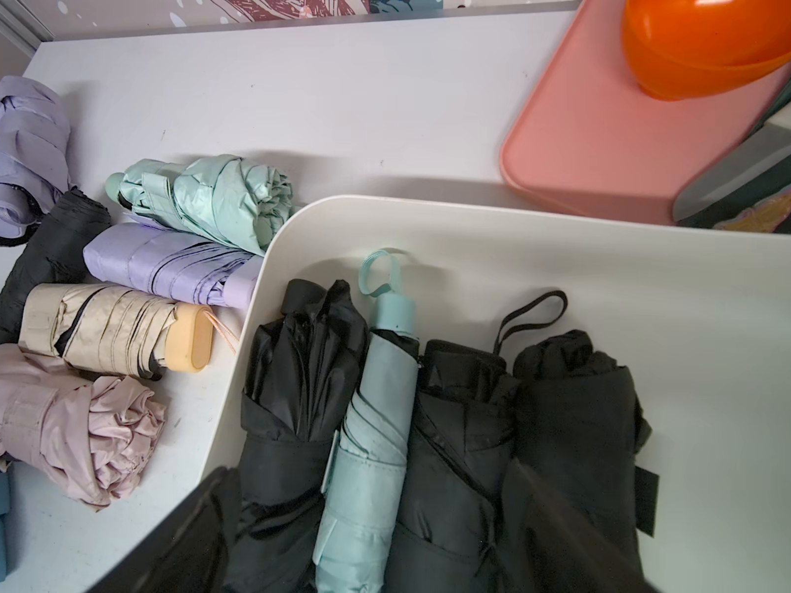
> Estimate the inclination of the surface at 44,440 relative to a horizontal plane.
~11 degrees
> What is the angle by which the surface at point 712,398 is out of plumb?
~88 degrees
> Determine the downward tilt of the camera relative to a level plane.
~71 degrees
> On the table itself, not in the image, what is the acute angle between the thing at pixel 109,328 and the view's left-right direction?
~5 degrees
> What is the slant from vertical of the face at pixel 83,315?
~83 degrees
